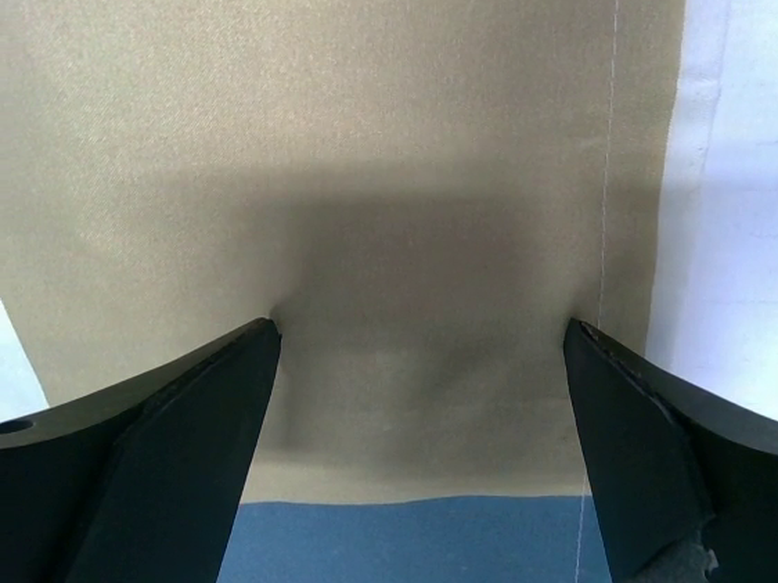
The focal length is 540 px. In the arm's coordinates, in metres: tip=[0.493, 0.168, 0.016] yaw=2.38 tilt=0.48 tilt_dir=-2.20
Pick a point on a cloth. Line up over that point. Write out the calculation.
Cloth: pixel (417, 99)
Spot straight below the gripper: (420, 332)
Gap right in the image ≈ 0.000 m
Gap up in the image ≈ 0.062 m
Image right, in the arm's axes = (cos(yaw), sin(yaw)) = (cos(2.38), sin(2.38)) = (-0.724, 0.690)
Image up, in the arm's axes = (-sin(yaw), cos(yaw)) = (-0.690, -0.724)
Move = gap right * image right + gap up * image up = 0.000 * (-0.724, 0.690) + 0.062 * (-0.690, -0.724) = (-0.043, -0.045) m
Goal = tip + move = (0.493, 0.168) + (-0.043, -0.045) = (0.450, 0.123) m
Distance to move = sqrt((-0.043)^2 + (-0.045)^2) = 0.062 m
Lined up to begin with (within 0.02 m)? 0.062 >= 0.02, so no
